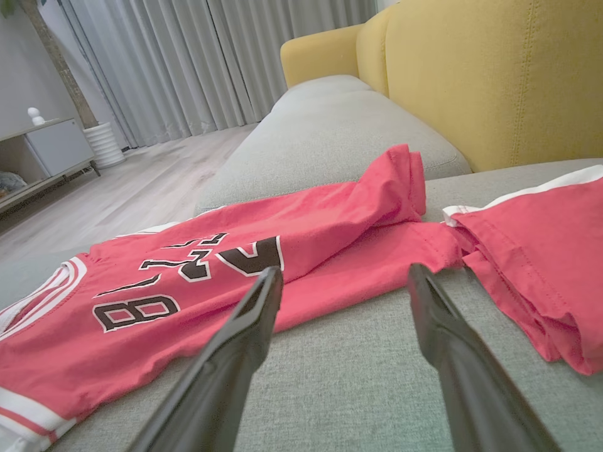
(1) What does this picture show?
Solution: A gripper is positioned over red clothing with white trim lying on a grey and yellow sofa.
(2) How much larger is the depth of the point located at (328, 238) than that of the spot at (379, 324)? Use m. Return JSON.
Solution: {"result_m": 0.05}
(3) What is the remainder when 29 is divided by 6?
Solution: The remainder is 5.
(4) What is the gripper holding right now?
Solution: Nothing, it looks empty.
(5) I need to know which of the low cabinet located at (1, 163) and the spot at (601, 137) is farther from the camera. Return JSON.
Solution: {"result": "low cabinet located at (1, 163)"}
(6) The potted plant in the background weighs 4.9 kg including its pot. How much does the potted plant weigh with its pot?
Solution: 4.9 kg
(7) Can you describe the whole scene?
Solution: Red fabric with white trim and black lettering is spread on a grey sofa that has a yellow back. The open fingers of a gripper reach in from the bottom of the view. Behind the sofa are grey curtains, a light wooden floor, a low cabinet and a plant in a white pot.
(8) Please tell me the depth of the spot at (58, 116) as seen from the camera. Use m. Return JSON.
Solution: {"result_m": 2.94}
